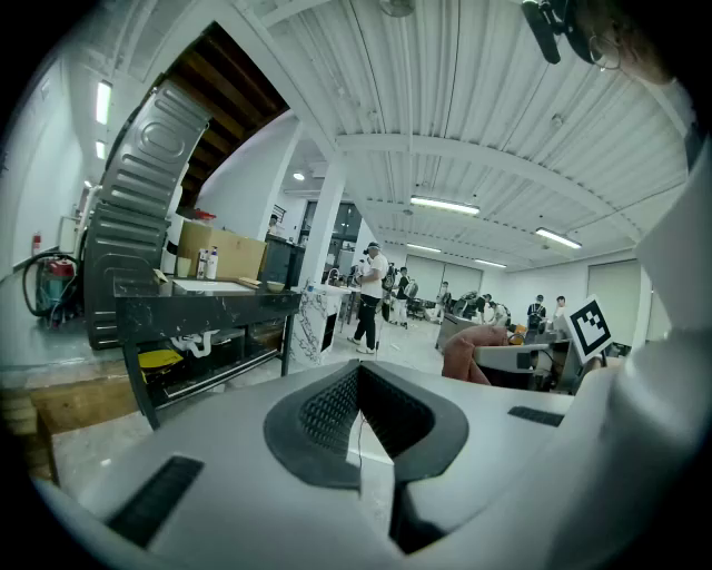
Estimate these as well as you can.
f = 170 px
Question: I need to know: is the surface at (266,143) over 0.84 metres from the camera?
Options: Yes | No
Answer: Yes

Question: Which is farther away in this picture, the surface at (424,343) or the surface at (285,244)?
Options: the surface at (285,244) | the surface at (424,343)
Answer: the surface at (424,343)

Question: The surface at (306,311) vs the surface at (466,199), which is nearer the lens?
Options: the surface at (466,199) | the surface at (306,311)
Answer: the surface at (306,311)

